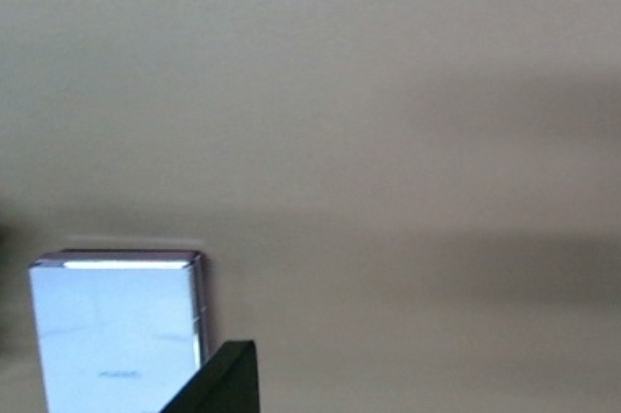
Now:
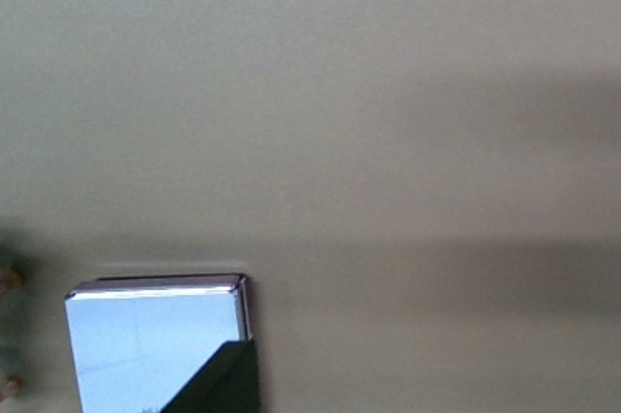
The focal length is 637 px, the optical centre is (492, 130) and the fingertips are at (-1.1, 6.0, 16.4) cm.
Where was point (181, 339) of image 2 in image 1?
[139, 309]
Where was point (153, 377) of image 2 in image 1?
[110, 343]
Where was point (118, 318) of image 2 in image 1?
[79, 287]
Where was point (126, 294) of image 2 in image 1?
[88, 265]
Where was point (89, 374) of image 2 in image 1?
[49, 338]
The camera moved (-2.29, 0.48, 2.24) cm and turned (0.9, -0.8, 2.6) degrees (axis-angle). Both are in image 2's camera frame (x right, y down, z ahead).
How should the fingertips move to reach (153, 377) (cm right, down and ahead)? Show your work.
In image 1: (110, 343)
Lens distortion: small
Corrected for the turn = (110, 343) rotated by (-0.9, 0.8, -2.6) degrees = (130, 369)
Shift in x = 130 - 153 = -23 px
Pixels from centre = 130 - 492 = -362 px
Depth = (focal length × move right - pixels from centre × move ahead) / shift = (637 × (-2.29) - (-362) × 2.24) / (-23) = (-1458.73 - (-810.88)) / (-23) = -647.85 / (-23) = 28.2 cm
Right of the camera ≈ -15.2 cm
Down from the camera ≈ 11.1 cm
Offset = (right, down, depth) - fingertips = (-15.2, 11.1, 28.2) - (-1.1, 6.0, 16.4) = (-14.1, 5.1, 11.8) cm
Between the fingers? no
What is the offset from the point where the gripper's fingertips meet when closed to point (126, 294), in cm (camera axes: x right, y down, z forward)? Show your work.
In image 1: (88, 265)
Lens distortion: small, but the shift is too small to rely on once the turn is undone
Depth ≈ 27.4 cm
Right of the camera ≈ -15.9 cm
Down from the camera ≈ 7.1 cm
Offset = (right, down, depth) - fingertips = (-15.9, 7.1, 27.4) - (-1.1, 6.0, 16.4) = (-14.8, 1.1, 11.0) cm
Between the fingers? no
